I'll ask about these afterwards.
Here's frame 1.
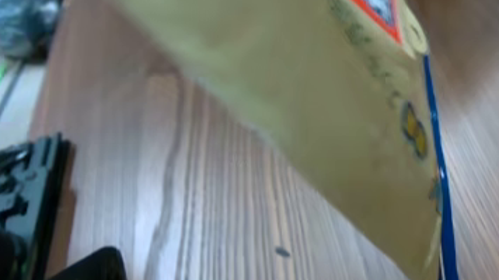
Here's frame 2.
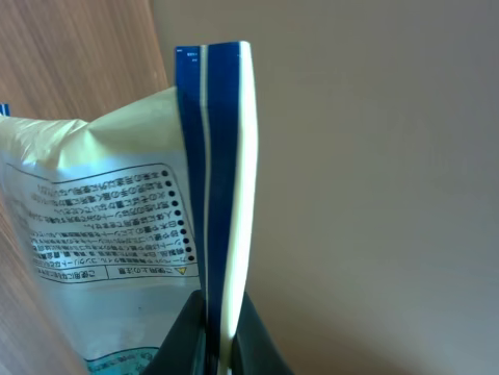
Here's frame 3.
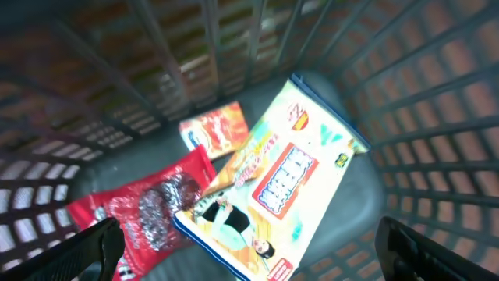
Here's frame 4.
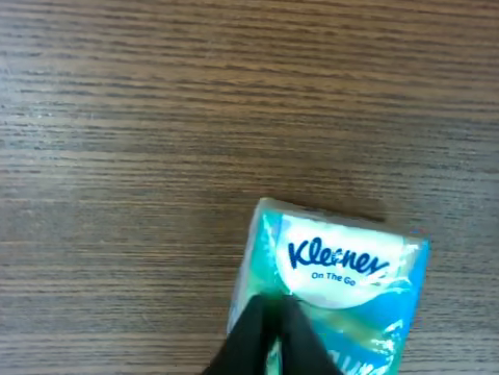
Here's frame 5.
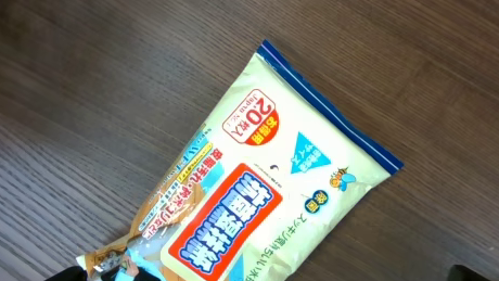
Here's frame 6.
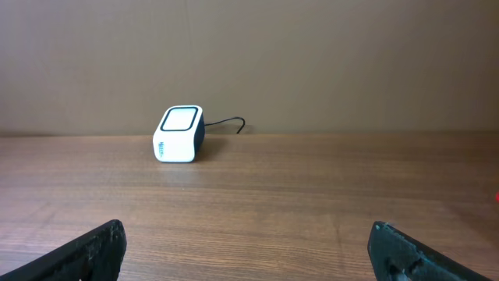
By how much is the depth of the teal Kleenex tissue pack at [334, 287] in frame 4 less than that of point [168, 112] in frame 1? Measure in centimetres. 40.2 centimetres
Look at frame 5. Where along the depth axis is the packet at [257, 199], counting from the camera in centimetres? 25.4 centimetres
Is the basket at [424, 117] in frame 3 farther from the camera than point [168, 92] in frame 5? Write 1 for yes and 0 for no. 0
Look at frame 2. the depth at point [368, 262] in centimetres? 70.5 centimetres
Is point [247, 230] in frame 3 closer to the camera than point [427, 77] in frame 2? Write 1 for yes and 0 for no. 1
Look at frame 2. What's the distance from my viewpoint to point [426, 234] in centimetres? 61.7 centimetres
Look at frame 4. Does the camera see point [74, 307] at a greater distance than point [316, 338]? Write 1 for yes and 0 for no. 1
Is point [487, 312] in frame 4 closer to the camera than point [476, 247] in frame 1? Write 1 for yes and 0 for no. 1
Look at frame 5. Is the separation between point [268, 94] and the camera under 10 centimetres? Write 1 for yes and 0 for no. 0
